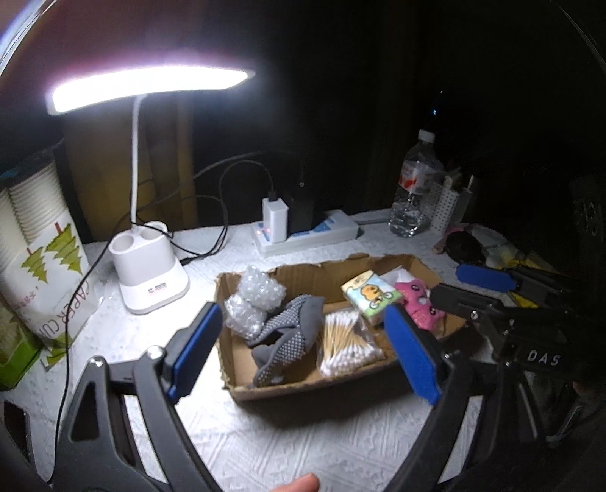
Find the distance between the spot at pixel column 139, row 193 and the camera. Answer in inches.
14.2 inches

In terms of distance from the camera, does the spot at pixel column 287, row 407 exceed the spot at pixel column 374, row 299?
No

As seen in the photo, which lies farther from the camera: the spot at pixel column 350, row 322 or the spot at pixel column 199, row 252?
The spot at pixel column 199, row 252

What's the as-the-crow-flies distance from the spot at pixel column 195, row 235 to the spot at pixel column 374, row 299 in inches?
12.0 inches

Find the real distance, not the image one, between the spot at pixel column 139, row 193 and the spot at pixel column 199, row 252. Answer in inches.
7.3 inches

Depth of the spot at pixel column 195, row 235 from the viewer in inches?
14.7 inches

Report the point-to-point distance between the spot at pixel column 287, row 407 and the spot at pixel column 339, row 339. Answer in inches.
3.4 inches

I'd like the distance from the camera to the spot at pixel column 339, row 339. Answer in inches.
8.5 inches

